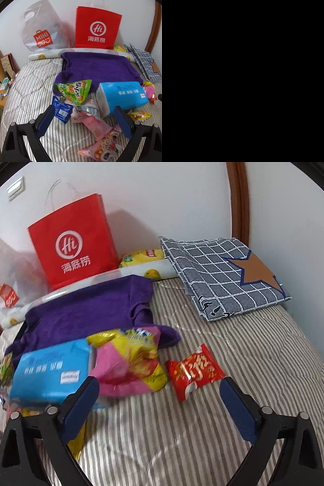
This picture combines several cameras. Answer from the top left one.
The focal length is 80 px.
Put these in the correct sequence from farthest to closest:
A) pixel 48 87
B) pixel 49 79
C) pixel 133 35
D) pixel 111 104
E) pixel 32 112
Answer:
pixel 133 35 → pixel 49 79 → pixel 48 87 → pixel 32 112 → pixel 111 104

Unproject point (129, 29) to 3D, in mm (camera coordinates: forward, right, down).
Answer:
(408, 372, -413)

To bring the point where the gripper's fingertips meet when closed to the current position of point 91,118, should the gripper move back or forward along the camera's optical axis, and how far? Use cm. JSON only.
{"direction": "forward", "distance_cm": 3.1}

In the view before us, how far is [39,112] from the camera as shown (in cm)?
18.5

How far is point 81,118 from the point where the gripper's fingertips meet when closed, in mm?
67

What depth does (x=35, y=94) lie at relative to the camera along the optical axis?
0.224m

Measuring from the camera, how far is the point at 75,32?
429 mm

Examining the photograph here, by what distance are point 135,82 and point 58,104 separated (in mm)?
246

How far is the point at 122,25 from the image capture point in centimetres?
39.2

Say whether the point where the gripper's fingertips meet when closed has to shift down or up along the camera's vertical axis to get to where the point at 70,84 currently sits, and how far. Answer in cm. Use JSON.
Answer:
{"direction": "up", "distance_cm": 3.4}

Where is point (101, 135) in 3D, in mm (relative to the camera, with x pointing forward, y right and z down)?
(136, 46, 122)

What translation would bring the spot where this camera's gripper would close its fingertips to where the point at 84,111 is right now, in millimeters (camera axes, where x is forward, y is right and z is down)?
(38, 2, 28)

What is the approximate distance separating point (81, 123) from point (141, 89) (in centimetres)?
21.0

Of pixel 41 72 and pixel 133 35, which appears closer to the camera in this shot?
pixel 41 72

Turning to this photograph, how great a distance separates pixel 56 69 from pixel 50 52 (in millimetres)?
104

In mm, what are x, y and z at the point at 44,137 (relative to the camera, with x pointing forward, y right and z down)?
(137, -94, 140)

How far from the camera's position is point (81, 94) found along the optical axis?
0.170 m

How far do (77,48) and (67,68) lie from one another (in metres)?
0.141

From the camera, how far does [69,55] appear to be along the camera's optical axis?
34.6 centimetres

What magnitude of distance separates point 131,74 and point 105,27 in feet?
0.896

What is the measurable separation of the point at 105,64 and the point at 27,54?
23.15 inches

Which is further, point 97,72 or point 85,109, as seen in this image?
point 97,72

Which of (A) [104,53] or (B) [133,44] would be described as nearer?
(A) [104,53]

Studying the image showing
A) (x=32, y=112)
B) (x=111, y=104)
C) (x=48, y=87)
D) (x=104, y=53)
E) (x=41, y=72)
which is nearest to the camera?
(x=111, y=104)

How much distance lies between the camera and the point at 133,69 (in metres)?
0.303

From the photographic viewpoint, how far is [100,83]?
20.0 cm

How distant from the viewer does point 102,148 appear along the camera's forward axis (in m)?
0.090
